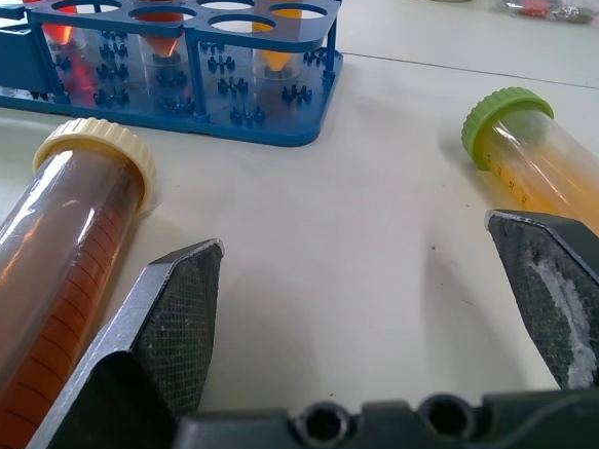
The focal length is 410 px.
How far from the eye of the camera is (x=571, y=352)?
0.070 meters

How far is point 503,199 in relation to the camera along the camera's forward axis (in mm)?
159

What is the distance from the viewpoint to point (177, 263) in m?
0.078

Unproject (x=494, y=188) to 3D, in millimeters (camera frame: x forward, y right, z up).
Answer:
(165, 80, 15)

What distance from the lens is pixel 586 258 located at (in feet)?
0.221

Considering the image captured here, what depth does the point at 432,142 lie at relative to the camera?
18.7 centimetres

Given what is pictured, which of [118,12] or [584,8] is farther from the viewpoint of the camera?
[584,8]

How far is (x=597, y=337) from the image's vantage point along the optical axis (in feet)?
0.209

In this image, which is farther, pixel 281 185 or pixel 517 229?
pixel 281 185

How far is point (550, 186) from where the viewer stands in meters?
0.135

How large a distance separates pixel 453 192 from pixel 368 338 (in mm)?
78

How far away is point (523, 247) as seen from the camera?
8.5cm

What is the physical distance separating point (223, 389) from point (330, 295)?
4.0 centimetres

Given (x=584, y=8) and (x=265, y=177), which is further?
(x=584, y=8)

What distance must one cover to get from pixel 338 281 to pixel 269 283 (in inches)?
0.81

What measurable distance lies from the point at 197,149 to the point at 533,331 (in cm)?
14.0

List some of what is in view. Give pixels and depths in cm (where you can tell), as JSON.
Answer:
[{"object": "brown tube", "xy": [58, 257]}, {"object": "yellow tube", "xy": [551, 171], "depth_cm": 13.9}]

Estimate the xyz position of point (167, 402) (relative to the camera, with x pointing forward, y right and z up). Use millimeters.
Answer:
(66, -22, -29)
